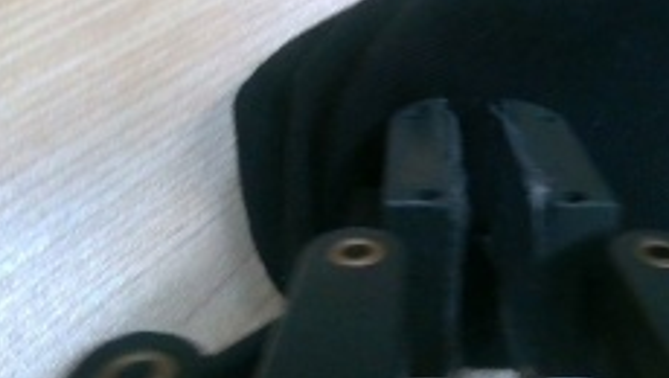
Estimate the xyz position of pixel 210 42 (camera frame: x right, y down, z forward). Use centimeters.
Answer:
(-2.4, -3.0, 12.8)

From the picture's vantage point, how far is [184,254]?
0.112 m

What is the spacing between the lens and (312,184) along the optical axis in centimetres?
9.6

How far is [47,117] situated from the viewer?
119 millimetres

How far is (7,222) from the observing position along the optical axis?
4.38 inches

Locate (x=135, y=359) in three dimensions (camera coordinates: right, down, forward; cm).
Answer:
(-1.9, 1.6, 6.5)

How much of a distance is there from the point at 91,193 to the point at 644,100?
104 millimetres

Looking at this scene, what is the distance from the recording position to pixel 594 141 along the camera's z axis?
4.31 inches

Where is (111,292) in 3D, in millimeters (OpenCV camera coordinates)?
(-35, 16, 109)

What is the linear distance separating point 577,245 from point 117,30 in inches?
3.80

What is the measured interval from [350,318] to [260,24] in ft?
0.276

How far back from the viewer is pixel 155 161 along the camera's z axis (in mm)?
118

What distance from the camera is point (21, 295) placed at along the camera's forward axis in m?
0.107

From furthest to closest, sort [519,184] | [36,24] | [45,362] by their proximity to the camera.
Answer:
[36,24], [45,362], [519,184]

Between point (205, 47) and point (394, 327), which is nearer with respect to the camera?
point (394, 327)

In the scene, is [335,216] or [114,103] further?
[114,103]

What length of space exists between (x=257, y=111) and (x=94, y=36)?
4.5 centimetres

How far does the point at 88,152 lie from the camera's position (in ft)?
0.384

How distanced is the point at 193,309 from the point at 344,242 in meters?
0.045

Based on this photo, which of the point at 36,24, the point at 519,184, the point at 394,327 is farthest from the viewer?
the point at 36,24

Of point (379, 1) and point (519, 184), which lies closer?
point (519, 184)

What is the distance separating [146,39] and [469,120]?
66 millimetres

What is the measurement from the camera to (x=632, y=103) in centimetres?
11.6
